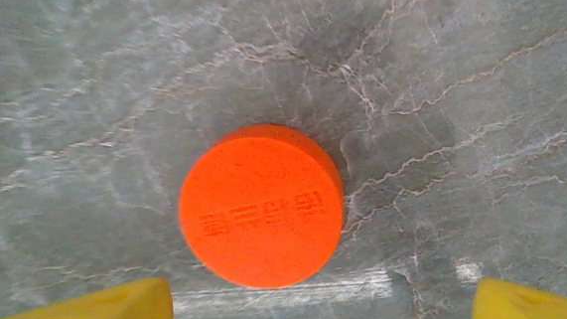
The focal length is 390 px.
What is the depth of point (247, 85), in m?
0.126
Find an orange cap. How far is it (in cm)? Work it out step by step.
Pixel: (261, 204)
Edges: (207, 151), (322, 266)
Size in the image = √((322 − 207)² + (266 − 151)²) = 163 px
Actual size ≈ 4.9 cm
Distance from the camera = focal length × actual size / size in the image = 390 × 4.9 / 163 = 11.7 cm
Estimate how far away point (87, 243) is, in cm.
14.5
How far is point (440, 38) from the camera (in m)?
0.119
